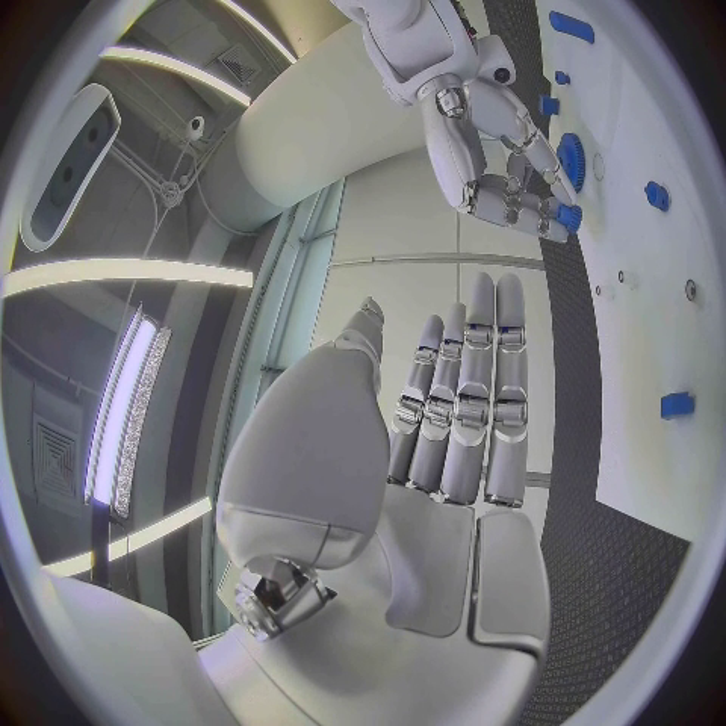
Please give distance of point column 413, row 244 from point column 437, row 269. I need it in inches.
8.3 inches

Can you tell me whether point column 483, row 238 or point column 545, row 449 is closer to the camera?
Point column 545, row 449

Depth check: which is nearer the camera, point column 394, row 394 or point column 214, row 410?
Point column 394, row 394

